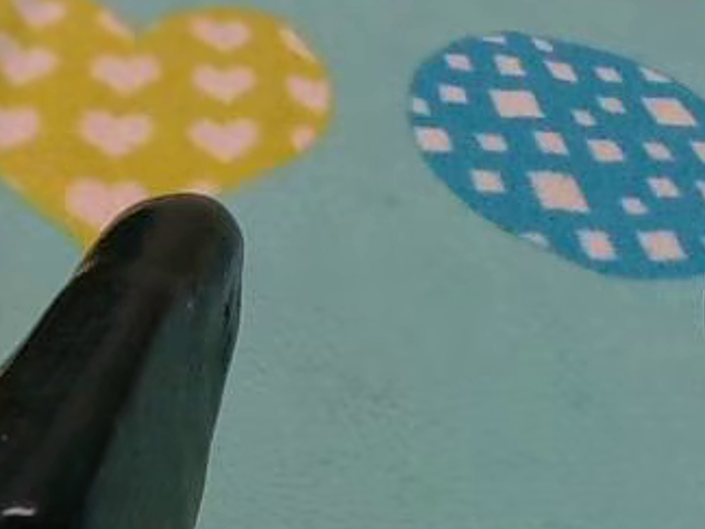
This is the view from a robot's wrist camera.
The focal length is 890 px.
If I'm looking through this camera, how far away is the spot at pixel <608, 517>? Roughly is fine.
Estimated at 20 cm.

How far off is the spot at pixel <72, 62> from whoever took this picture? Roughly is fine.
Around 28 cm.

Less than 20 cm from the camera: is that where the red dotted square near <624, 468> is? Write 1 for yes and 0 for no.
The camera can't see the red dotted square from here.

Where in the image can you see a yellow heart?
<129, 94>

